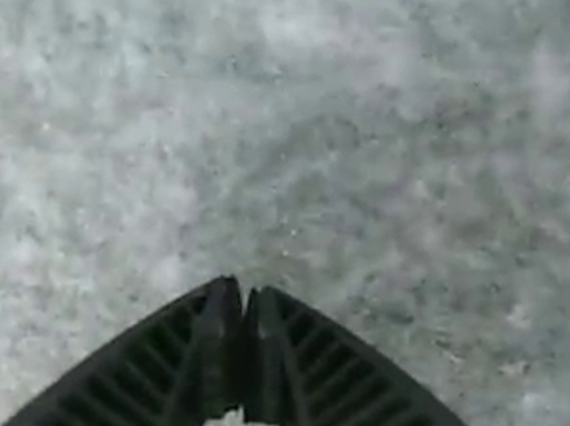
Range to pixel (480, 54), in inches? Around 5.3 in
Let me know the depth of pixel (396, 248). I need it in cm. Around 14.0 cm
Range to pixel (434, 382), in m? Around 0.144 m
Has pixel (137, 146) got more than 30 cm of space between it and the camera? No
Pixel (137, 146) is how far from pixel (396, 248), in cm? Around 4.4 cm
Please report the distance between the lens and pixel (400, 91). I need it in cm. Around 13.6 cm
